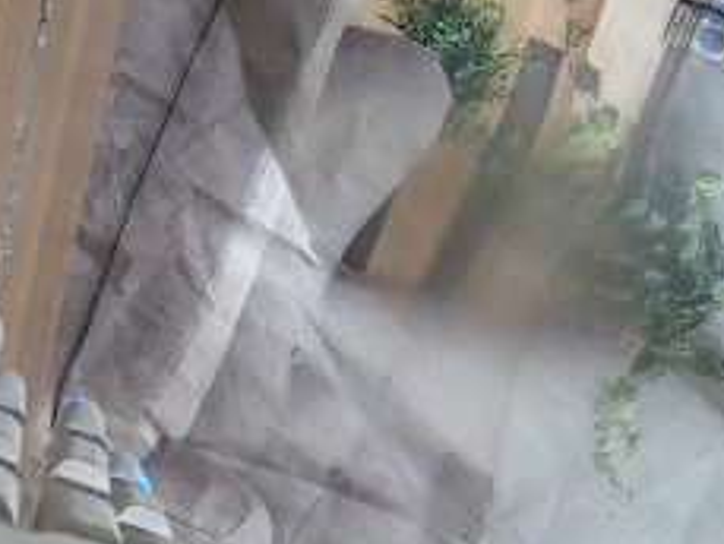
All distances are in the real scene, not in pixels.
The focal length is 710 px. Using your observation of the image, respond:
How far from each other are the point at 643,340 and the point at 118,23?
479 millimetres

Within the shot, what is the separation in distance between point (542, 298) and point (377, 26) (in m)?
0.242

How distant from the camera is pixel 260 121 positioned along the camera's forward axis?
1.942 ft

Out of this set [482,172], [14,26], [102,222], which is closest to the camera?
[14,26]

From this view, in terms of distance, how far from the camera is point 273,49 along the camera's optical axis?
57.5 cm

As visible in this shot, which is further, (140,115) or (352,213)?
(352,213)

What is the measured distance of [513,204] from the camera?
615 mm

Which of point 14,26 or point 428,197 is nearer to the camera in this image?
point 14,26

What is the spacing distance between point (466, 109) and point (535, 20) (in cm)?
7.4

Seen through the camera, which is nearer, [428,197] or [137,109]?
[137,109]

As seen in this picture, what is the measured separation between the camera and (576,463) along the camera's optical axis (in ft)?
2.202

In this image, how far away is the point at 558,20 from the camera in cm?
60.8

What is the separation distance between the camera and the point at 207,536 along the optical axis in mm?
572

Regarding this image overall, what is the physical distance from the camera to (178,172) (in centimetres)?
56.3

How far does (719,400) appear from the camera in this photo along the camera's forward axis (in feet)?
2.281

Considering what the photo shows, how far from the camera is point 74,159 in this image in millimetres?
445

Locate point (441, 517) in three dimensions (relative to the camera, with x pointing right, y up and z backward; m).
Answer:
(0.062, -0.193, -0.626)

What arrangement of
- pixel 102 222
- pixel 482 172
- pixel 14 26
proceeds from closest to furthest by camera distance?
1. pixel 14 26
2. pixel 102 222
3. pixel 482 172

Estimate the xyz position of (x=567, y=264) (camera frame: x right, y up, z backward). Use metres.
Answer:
(0.149, 0.002, -0.632)

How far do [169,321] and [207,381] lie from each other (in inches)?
2.19

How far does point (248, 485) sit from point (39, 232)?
0.964ft

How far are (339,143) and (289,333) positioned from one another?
5.68 inches

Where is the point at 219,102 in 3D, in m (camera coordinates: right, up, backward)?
(-0.117, 0.126, -0.578)
